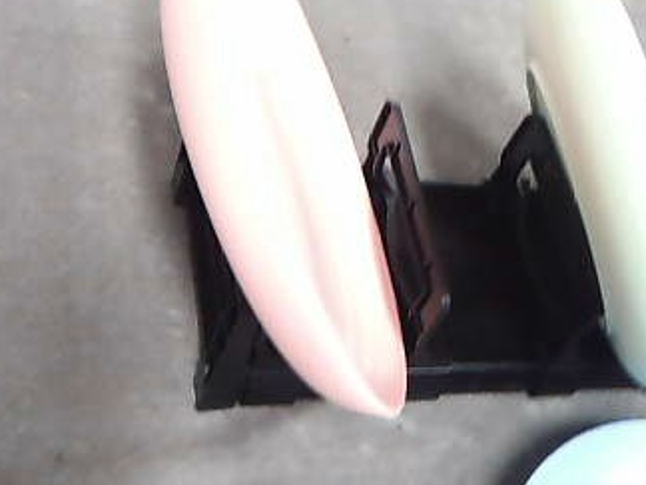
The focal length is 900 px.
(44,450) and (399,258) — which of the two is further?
(399,258)

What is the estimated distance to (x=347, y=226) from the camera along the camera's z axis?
0.387m

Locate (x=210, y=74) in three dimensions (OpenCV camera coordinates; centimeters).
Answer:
(-3.3, -4.9, 27.1)

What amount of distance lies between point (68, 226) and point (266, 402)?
119 millimetres

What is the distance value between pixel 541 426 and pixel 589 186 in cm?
14.6

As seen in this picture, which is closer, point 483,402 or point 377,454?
point 377,454

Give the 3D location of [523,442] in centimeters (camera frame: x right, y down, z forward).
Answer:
(9.3, 9.3, 41.4)

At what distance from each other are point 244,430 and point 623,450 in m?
0.174

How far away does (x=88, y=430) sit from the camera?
14.00 inches

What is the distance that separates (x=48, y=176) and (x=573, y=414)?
271mm

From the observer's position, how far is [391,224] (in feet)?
1.389

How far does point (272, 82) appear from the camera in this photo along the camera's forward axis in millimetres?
371

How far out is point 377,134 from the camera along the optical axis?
42.3 cm

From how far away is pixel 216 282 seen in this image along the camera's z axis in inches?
14.45

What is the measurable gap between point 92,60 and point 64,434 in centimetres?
20.2

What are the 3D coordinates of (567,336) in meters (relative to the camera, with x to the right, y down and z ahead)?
(0.109, 0.042, 0.401)

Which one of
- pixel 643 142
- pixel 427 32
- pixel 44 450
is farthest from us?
pixel 427 32

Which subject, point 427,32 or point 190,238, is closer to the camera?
point 190,238

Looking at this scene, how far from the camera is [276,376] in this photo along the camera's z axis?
0.369m

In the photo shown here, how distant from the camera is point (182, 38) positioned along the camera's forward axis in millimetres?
277

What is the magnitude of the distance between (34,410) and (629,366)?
0.239 meters

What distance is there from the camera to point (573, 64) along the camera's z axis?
1.050 feet

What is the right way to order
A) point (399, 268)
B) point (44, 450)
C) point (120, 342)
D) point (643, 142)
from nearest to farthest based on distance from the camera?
point (643, 142)
point (44, 450)
point (120, 342)
point (399, 268)
